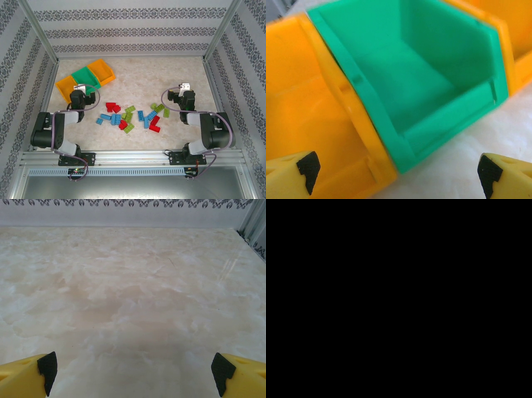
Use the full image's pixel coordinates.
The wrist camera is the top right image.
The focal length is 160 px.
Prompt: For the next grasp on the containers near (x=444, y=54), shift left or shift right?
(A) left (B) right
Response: B

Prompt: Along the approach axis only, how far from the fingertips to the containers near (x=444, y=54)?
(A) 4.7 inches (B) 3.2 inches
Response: A

